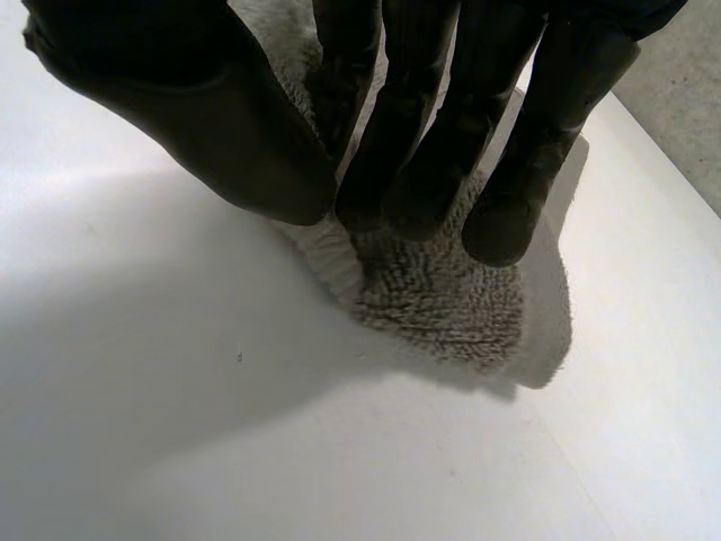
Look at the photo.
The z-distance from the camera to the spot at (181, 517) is 3.6 inches.
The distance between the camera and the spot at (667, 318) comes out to 11.2 inches.
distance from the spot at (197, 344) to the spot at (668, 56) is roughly 26.7 inches
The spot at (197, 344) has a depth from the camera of 4.4 inches.
